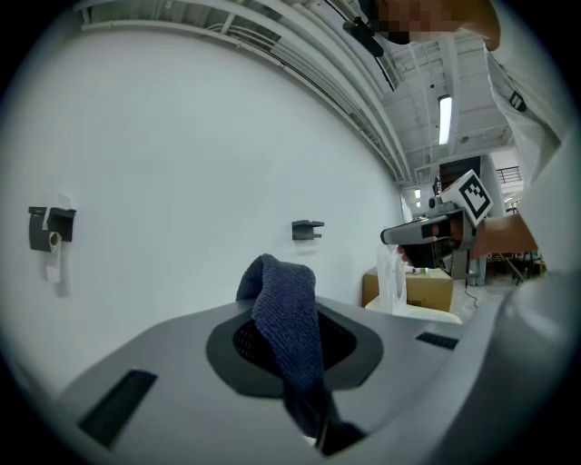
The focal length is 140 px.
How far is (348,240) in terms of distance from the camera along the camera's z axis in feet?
3.638

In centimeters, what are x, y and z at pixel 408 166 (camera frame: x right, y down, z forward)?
(275.7, -148.3, 243.9)

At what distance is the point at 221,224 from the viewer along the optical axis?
51.3 cm

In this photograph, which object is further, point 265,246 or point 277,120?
point 277,120

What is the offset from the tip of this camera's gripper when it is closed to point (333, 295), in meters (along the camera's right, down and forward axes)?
(0.312, 0.427, 0.812)

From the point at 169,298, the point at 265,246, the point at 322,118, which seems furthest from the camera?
the point at 322,118

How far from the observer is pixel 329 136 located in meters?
1.139

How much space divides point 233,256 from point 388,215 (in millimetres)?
2613

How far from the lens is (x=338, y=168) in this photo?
3.760 feet

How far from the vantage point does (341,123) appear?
4.675ft

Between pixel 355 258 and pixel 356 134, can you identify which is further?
pixel 356 134

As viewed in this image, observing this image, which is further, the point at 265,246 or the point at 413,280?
the point at 413,280

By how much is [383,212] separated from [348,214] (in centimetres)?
130.2

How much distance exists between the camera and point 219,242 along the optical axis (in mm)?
499

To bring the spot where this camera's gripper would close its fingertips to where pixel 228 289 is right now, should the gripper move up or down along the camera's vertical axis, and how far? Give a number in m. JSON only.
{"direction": "down", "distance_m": 0.184}

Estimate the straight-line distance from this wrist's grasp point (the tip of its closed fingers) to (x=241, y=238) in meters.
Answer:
0.498

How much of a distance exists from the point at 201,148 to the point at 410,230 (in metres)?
0.717

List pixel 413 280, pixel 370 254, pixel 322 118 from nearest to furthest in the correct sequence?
1. pixel 413 280
2. pixel 322 118
3. pixel 370 254

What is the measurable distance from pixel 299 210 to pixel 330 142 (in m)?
0.874

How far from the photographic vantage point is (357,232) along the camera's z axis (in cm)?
123.6

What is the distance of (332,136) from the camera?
119.0 cm

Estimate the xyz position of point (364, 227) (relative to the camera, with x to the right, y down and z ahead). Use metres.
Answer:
(0.801, -0.028, 1.366)

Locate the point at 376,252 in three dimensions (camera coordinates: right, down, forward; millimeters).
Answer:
(1101, 292, 1566)

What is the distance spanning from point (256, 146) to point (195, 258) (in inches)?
23.72

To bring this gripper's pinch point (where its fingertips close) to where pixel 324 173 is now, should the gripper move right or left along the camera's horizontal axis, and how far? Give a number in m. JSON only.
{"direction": "right", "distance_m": 0.260}

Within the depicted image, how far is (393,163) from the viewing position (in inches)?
96.33

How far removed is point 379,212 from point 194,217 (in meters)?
2.135
